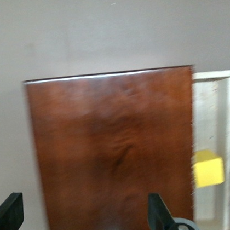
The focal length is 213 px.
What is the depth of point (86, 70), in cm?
52.2
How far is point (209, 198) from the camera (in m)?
0.475
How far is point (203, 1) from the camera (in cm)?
47.8
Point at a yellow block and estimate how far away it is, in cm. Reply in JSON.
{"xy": [208, 168], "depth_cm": 38.2}
